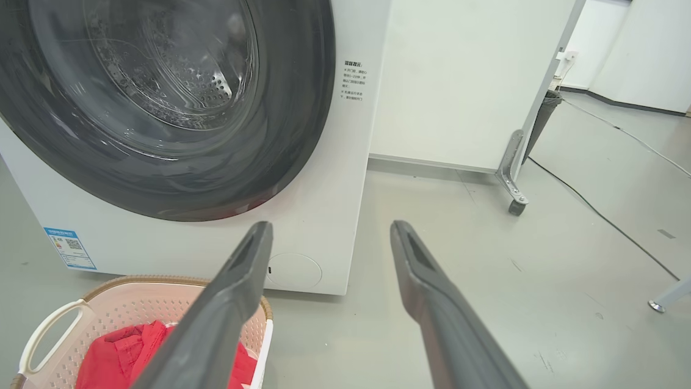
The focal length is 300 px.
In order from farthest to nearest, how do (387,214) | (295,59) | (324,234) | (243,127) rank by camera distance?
(387,214) → (324,234) → (243,127) → (295,59)

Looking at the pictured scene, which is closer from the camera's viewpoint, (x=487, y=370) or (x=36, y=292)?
(x=487, y=370)

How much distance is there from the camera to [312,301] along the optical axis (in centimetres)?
61.0

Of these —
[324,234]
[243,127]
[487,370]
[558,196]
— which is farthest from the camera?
[558,196]

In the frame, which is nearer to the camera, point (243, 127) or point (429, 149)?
point (243, 127)

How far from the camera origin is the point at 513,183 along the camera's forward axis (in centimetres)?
103.4

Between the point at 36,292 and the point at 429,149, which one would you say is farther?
the point at 429,149

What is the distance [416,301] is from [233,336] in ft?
0.16

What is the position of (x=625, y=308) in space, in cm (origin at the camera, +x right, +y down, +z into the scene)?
(65.0, 26.3, 65.5)

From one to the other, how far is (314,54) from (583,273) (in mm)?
844

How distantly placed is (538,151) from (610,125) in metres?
1.14

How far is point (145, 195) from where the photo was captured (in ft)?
1.44

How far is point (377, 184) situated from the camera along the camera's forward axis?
107.3 cm

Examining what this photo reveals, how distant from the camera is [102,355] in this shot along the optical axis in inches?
15.87

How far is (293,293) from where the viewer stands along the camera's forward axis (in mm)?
625

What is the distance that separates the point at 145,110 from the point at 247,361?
0.40 m

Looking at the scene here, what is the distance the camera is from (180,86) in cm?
43.5

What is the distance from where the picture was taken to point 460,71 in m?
0.91

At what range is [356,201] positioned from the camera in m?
0.48

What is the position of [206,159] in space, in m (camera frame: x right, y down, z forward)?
(-0.197, -0.049, 0.428)

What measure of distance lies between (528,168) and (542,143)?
42.1cm

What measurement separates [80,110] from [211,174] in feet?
0.66

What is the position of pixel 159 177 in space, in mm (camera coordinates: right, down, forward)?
(-269, -25, 432)
